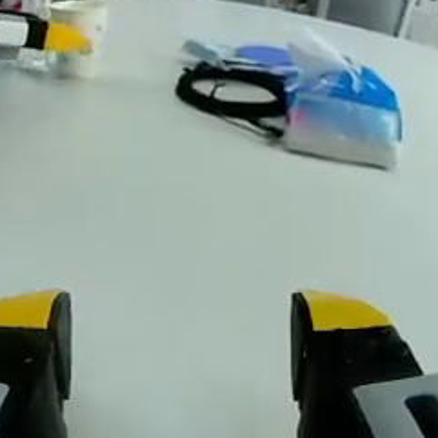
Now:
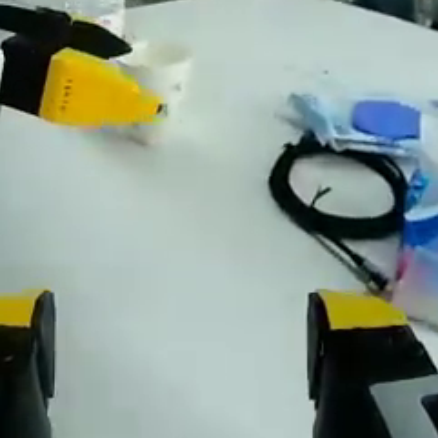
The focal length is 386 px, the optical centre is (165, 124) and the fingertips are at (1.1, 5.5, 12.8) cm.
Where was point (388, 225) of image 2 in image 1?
[276, 110]
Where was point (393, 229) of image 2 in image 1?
[281, 111]
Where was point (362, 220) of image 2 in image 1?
[254, 104]
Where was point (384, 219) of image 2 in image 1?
[271, 104]
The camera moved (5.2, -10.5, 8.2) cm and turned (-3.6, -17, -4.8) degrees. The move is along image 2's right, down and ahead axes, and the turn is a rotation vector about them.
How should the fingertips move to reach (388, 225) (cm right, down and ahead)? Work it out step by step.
In image 1: (276, 110)
Lens distortion: too large to triangulate
Depth by eye ~ 25.3 cm
Right of the camera ~ 17.2 cm
Down from the camera ~ 7.8 cm
From the fingertips = (right, down, depth) - fingertips = (17.2, 7.8, 25.3) - (1.1, 5.5, 12.8) = (16.1, 2.3, 12.5) cm
Would closing now pinch that exact spot? no
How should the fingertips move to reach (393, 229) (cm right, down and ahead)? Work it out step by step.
In image 1: (281, 111)
Lens distortion: too large to triangulate
Depth by eye ~ 25.2 cm
Right of the camera ~ 17.6 cm
Down from the camera ~ 8.2 cm
From the fingertips = (right, down, depth) - fingertips = (17.6, 8.2, 25.2) - (1.1, 5.5, 12.8) = (16.5, 2.7, 12.4) cm
Would closing now pinch that exact spot? no
